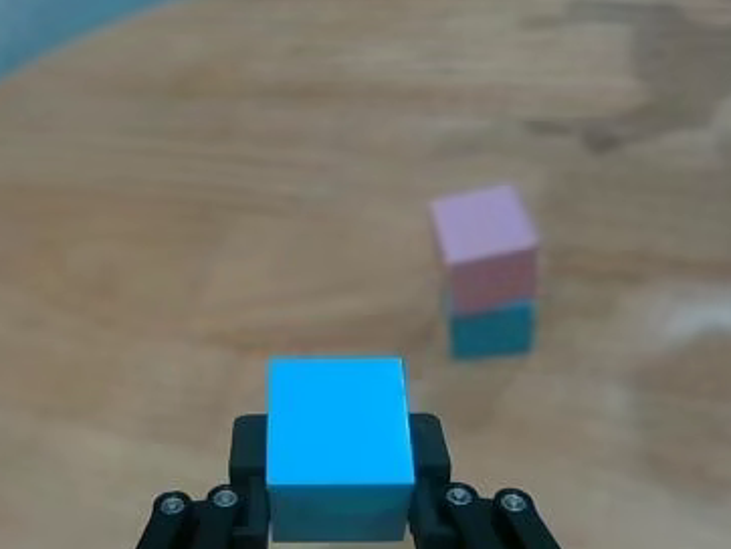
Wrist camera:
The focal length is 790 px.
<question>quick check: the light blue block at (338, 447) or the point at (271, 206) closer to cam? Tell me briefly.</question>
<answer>Closer: the light blue block at (338, 447)</answer>
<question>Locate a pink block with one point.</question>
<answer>(487, 227)</answer>
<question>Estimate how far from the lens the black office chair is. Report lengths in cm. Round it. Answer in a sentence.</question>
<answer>No black office chair in view, so I can't say.</answer>
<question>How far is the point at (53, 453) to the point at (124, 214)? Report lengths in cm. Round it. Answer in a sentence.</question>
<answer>My estimate is 13 cm.</answer>
